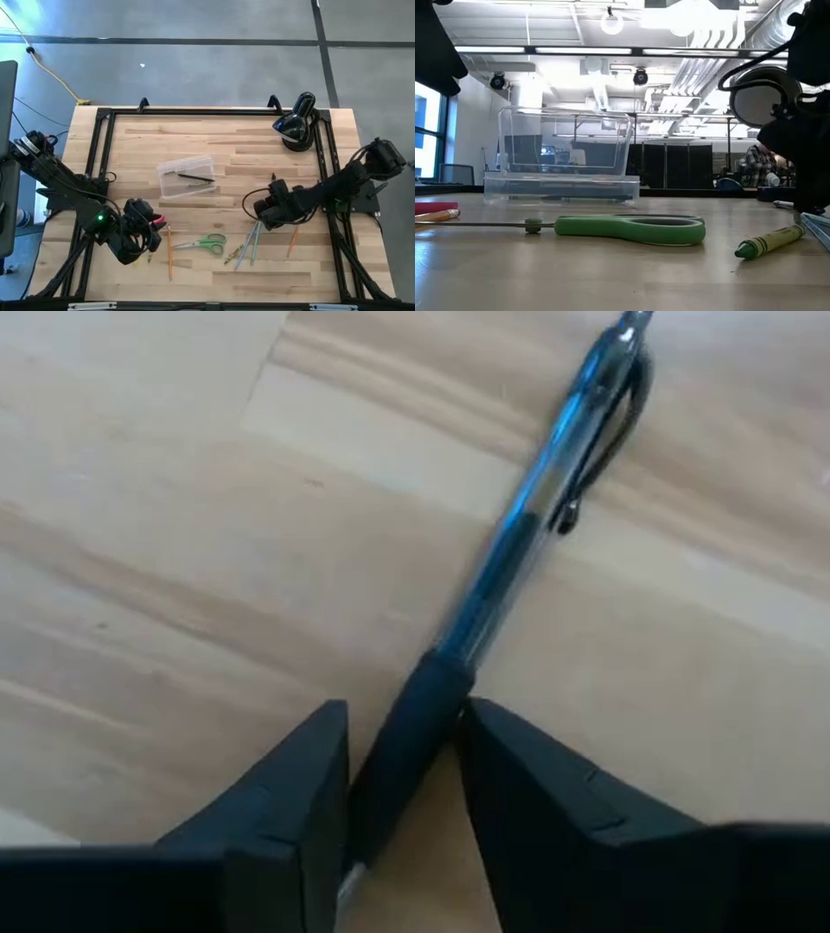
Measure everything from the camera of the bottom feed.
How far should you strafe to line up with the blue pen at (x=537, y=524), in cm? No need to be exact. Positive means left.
-2
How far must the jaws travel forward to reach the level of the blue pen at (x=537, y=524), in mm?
7
